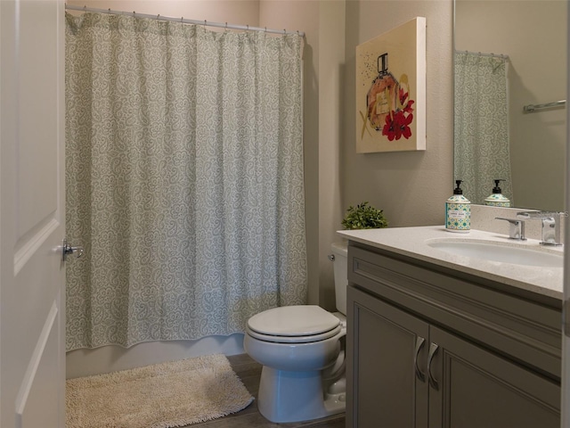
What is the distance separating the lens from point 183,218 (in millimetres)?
2447

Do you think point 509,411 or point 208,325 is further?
point 208,325

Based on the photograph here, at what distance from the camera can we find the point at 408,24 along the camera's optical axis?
75.6 inches

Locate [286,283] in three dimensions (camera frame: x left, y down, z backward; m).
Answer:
(-0.01, 0.42, -2.63)

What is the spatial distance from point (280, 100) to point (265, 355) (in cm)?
150

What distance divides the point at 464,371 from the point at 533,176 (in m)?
0.78

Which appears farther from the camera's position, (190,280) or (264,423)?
(190,280)

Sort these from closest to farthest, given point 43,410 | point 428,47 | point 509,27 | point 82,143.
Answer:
point 43,410 < point 509,27 < point 428,47 < point 82,143

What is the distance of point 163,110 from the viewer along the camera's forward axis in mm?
2369

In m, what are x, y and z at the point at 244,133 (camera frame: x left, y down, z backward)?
(0.24, -0.47, -2.51)

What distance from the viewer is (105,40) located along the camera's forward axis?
225 centimetres

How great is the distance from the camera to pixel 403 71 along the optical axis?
1991mm

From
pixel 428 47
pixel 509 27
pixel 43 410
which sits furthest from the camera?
pixel 428 47

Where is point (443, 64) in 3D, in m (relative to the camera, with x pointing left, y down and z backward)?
(-0.68, -0.64, -1.83)

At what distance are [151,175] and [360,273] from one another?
4.46 ft

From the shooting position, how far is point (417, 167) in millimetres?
1989

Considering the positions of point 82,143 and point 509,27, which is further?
point 82,143

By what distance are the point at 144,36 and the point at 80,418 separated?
1.92 m

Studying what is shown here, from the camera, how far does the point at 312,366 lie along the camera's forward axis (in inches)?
72.8

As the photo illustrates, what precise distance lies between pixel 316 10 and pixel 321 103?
54 cm

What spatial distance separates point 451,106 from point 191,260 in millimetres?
1594

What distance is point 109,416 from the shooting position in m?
1.93

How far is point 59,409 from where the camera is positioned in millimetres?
1131
